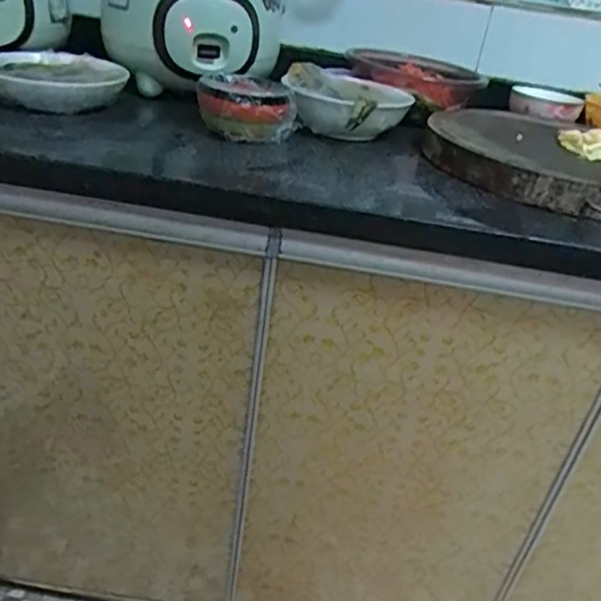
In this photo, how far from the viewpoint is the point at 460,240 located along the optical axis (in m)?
0.58

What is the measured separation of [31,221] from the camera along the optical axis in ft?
2.20

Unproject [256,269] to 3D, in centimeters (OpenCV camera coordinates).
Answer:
(-4.8, -3.4, 65.4)

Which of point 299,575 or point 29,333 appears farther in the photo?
point 299,575

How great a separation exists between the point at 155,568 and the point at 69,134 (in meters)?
0.70

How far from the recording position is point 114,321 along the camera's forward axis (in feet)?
2.35

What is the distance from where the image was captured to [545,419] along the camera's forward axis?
71.1cm

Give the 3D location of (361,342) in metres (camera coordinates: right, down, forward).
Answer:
(0.070, 0.049, 0.685)

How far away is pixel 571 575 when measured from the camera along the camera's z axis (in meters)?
0.85

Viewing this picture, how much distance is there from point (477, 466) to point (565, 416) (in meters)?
0.13

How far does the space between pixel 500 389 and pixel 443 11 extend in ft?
2.27

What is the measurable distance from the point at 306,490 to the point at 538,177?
1.655ft

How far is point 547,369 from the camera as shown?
2.215ft

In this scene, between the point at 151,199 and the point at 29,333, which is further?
the point at 29,333

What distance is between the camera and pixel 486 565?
2.785 ft

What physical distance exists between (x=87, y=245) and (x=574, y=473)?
65.6 centimetres

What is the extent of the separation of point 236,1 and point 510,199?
17.27 inches

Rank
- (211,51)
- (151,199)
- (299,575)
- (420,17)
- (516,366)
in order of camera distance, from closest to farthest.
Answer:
(151,199) → (516,366) → (211,51) → (299,575) → (420,17)

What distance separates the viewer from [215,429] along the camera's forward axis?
2.569ft

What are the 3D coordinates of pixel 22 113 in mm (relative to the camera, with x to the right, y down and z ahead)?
(-332, -223, 706)

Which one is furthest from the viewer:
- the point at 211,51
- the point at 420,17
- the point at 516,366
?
the point at 420,17

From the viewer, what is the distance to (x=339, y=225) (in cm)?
59.7

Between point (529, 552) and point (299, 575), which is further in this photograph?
point (299, 575)
